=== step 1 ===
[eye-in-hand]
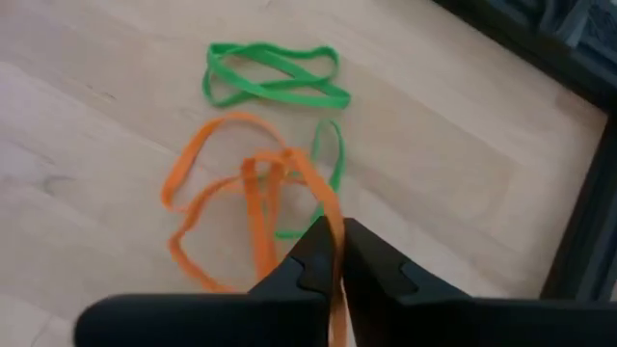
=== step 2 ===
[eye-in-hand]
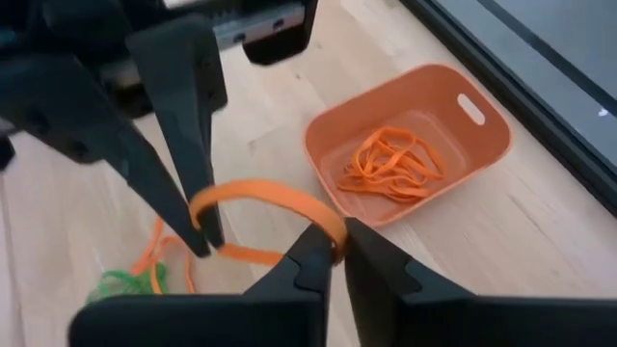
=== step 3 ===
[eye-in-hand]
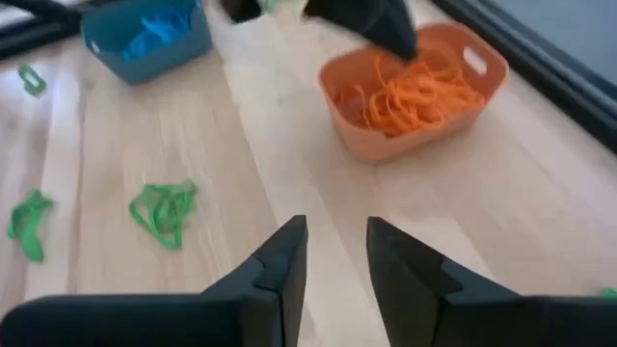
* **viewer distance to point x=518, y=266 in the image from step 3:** 23.6 cm
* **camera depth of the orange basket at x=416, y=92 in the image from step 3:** 29.5 cm
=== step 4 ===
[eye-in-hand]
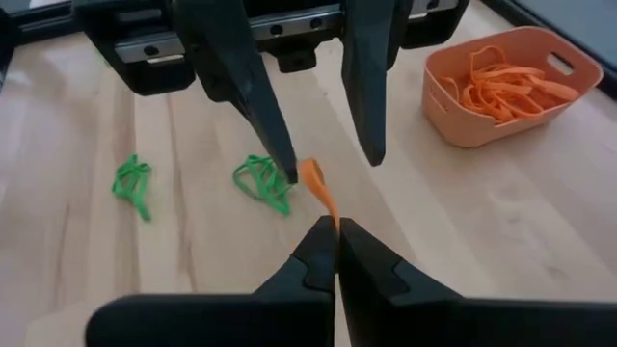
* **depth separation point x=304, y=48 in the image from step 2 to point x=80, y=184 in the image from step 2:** 13.4 cm
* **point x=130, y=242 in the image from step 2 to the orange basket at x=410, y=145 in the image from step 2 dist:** 27.3 cm
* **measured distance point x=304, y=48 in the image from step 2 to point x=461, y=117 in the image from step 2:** 18.0 cm
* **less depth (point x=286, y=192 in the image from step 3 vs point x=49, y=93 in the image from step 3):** point x=286, y=192 in the image from step 3
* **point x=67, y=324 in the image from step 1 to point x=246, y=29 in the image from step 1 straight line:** 17.2 cm
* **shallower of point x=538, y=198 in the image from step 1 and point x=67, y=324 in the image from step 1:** point x=67, y=324 in the image from step 1
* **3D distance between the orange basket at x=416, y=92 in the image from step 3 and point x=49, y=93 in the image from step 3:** 49.1 cm
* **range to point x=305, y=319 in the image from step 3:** 23.7 cm
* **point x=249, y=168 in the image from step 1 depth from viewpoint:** 16.4 cm
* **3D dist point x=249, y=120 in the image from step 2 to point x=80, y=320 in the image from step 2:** 30.6 cm
